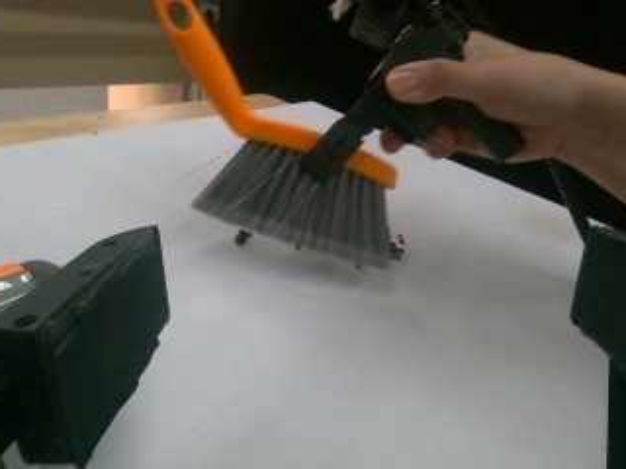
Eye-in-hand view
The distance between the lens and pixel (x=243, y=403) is 21.4 cm.
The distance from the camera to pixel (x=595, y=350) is 31.1 cm.
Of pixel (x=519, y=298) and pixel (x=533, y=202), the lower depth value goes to pixel (x=519, y=298).
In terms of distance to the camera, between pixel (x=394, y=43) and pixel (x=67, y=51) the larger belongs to pixel (x=67, y=51).
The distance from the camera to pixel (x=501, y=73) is 25.3 cm.
